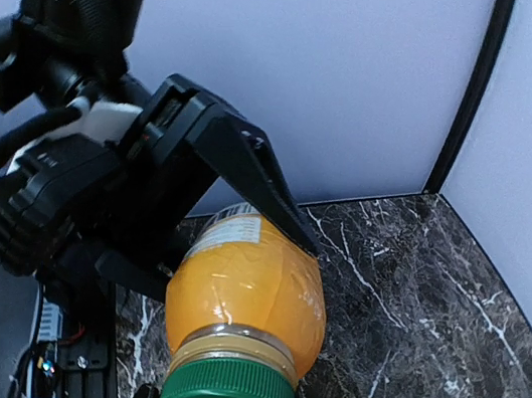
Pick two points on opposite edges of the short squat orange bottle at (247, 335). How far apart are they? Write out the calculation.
True size ≈ 5.5 cm
Opposite edges: (167, 331), (322, 340)
Size in pixels = sqrt((322 - 167)^2 + (340 - 331)^2) = 155 px
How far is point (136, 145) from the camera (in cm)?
14.9
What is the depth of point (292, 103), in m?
0.53
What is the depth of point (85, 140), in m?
0.11
